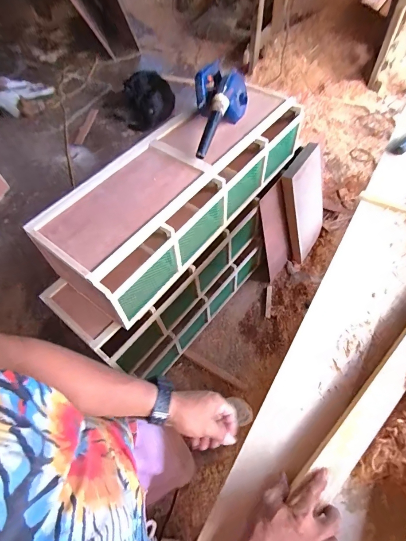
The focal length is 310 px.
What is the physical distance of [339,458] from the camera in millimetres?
530

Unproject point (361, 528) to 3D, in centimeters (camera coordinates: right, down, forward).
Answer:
(25.3, 41.4, 50.4)

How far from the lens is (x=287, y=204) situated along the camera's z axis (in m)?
1.502

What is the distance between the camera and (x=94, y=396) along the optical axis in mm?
454

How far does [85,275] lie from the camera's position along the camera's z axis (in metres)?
0.827

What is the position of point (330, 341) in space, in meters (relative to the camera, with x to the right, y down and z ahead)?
(0.269, 0.150, 0.664)

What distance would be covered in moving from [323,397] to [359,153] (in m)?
2.371

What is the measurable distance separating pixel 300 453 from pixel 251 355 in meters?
0.988

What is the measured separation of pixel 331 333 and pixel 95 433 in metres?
0.493

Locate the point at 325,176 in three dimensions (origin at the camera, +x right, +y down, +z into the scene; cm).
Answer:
(90.1, -69.4, 230.8)

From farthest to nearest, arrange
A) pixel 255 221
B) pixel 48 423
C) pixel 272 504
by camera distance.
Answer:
pixel 255 221 > pixel 272 504 > pixel 48 423

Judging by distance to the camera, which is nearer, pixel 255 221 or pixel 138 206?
pixel 138 206

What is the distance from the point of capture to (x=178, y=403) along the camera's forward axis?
0.502m

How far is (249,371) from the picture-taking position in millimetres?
1490

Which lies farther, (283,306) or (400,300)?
(283,306)

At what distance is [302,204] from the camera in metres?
1.645

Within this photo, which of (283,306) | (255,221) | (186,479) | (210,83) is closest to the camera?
(186,479)

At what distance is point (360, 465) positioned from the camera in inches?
21.19

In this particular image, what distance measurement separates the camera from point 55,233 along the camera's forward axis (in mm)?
954

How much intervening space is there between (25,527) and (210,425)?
0.303 metres

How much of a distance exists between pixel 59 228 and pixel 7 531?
0.859 meters

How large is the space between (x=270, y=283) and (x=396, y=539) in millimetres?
1325

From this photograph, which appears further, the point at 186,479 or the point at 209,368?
the point at 209,368
